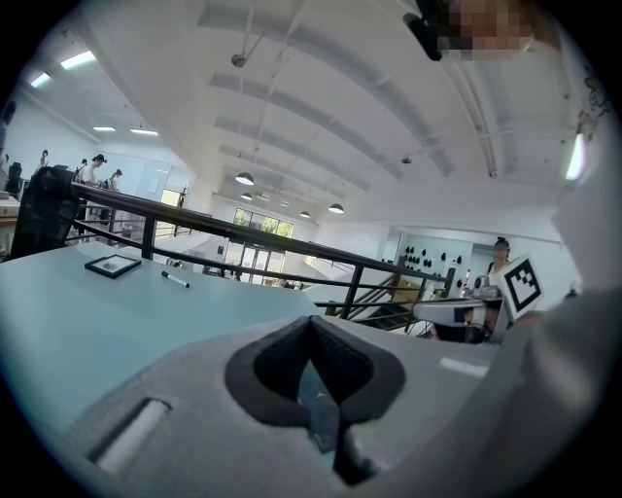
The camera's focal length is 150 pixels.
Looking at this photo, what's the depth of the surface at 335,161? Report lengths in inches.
164.6 in

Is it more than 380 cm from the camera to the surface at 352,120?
No

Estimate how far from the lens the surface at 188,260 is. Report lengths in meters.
0.646 m

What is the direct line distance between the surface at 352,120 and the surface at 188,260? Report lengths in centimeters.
364.8 cm

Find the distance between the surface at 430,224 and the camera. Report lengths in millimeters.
3153 mm

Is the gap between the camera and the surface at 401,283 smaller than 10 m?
Yes

